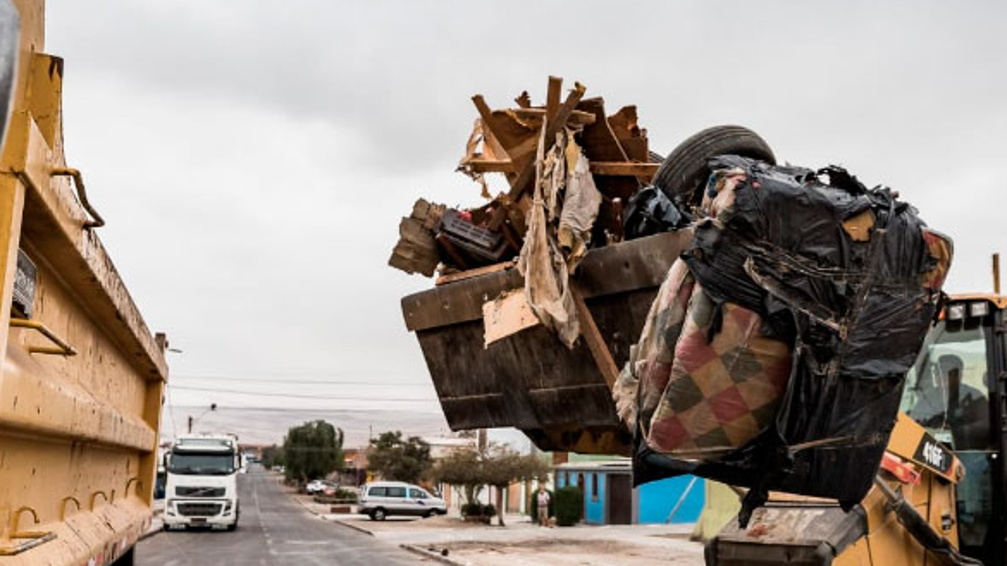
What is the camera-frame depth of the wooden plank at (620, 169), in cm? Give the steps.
Edges: (590, 165), (658, 169)
Actual span parallel to the image plane ~ 35.4 cm
Apparent span = sqrt((658 - 590)**2 + (169 - 165)**2) = 68 px
Focal length ~ 910 px
Distance = focal length * actual span / apparent span = 910 * 35.4 / 68 = 473.7 cm
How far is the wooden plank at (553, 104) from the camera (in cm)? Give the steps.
Edges: (556, 76), (550, 126)
Actual span parallel to the image plane ~ 26.1 cm
Apparent span = sqrt((556 - 550)**2 + (126 - 76)**2) = 50 px
Distance = focal length * actual span / apparent span = 910 * 26.1 / 50 = 475.0 cm
